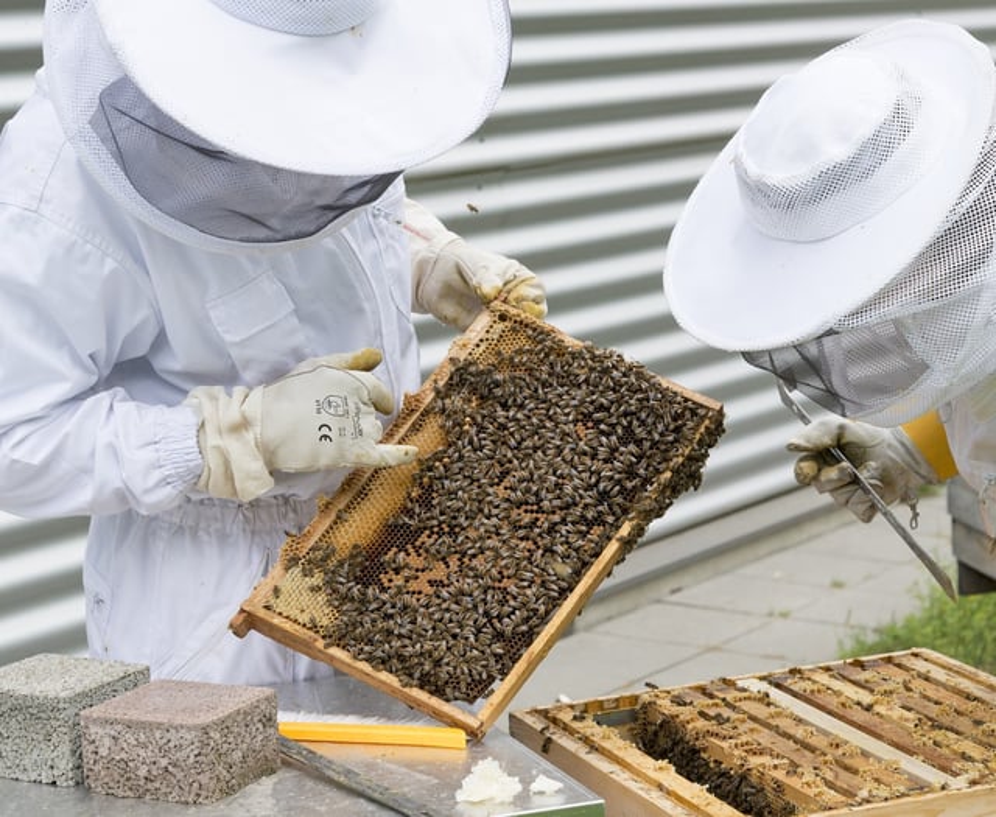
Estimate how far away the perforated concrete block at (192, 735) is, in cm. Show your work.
Endpoints: (80, 744), (278, 744)
Actual size: about 29.9 cm
Size in the image = 278 - 80 = 198 px
Focal length: about 1450 px
Depth = focal length * actual size / size in the image = 1450 * 29.9 / 198 = 219.0 cm
